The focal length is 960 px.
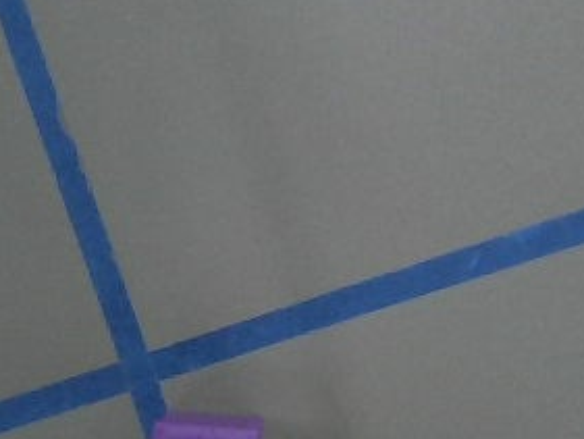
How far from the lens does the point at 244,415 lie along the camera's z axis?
0.297 metres

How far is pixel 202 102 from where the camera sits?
30.1 centimetres

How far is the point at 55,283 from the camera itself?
0.994 feet

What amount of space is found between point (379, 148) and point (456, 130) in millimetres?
24

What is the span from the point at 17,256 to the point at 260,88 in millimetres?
95

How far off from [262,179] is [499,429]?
0.341 feet

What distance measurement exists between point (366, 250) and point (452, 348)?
39 mm

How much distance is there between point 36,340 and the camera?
30.3cm

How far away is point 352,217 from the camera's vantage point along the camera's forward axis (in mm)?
296

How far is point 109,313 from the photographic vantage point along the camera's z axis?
0.989 feet

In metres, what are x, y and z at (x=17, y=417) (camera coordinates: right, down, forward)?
(-0.088, 0.064, 0.303)

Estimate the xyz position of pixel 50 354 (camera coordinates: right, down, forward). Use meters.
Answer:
(-0.077, 0.043, 0.303)

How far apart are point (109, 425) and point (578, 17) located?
190 mm

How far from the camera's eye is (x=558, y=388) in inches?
11.41

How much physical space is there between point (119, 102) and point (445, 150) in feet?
0.337

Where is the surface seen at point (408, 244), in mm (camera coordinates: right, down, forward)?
(35, 8, 295)

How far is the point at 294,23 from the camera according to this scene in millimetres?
300

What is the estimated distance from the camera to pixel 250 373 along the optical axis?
29.7cm
